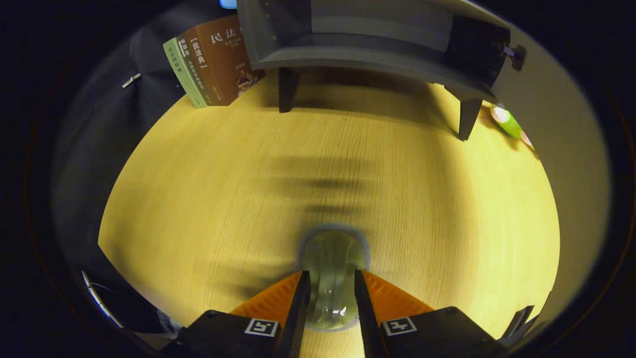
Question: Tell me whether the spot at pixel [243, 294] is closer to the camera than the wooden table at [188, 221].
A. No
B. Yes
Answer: B

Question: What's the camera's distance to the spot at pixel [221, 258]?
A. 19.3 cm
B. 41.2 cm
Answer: A

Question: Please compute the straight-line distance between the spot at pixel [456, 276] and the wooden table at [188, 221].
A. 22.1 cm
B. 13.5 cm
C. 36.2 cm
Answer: C

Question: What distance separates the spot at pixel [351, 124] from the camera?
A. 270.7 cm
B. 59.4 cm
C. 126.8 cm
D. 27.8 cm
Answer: D

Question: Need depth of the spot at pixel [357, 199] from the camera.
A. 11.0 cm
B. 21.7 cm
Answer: B

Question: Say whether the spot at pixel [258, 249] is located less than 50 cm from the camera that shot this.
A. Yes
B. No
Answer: A

